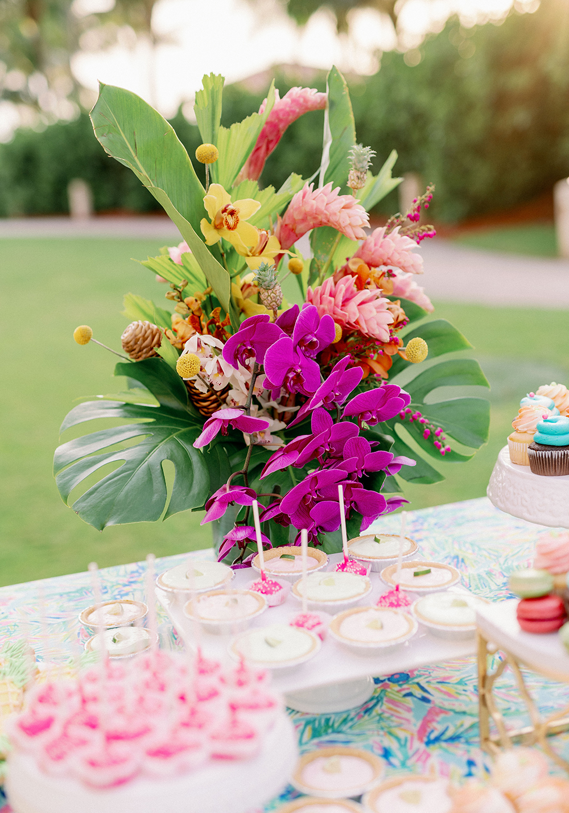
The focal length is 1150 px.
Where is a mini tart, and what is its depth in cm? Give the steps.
Pixel: (337, 771)
Endpoints: (291, 776), (383, 768)
Apparent size = sqrt((383 - 291)**2 + (776 - 768)**2) = 92 px
True size ~ 7.7 cm
Distance from the camera = focal length * true size / apparent size = 1150 * 7.7 / 92 = 96.2 cm
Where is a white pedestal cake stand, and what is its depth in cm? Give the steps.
Pixel: (332, 661)
Endpoints: (178, 632), (473, 653)
Apparent size = sqrt((473 - 178)**2 + (653 - 632)**2) = 296 px
True size ~ 26.5 cm
Distance from the camera = focal length * true size / apparent size = 1150 * 26.5 / 296 = 103.0 cm
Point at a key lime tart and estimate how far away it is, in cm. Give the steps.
Pixel: (371, 627)
Endpoints: (328, 629), (416, 627)
Apparent size = sqrt((416 - 328)**2 + (629 - 627)**2) = 88 px
True size ~ 7.9 cm
Distance from the camera = focal length * true size / apparent size = 1150 * 7.9 / 88 = 103.2 cm
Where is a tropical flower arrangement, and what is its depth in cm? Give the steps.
Pixel: (269, 337)
Endpoints: (269, 89), (282, 544)
Apparent size = sqrt((282 - 269)**2 + (544 - 89)**2) = 455 px
True size ~ 48.8 cm
Distance from the camera = focal length * true size / apparent size = 1150 * 48.8 / 455 = 123.3 cm
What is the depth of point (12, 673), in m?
1.125
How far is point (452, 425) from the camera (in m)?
1.370
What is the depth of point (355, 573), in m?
1.157
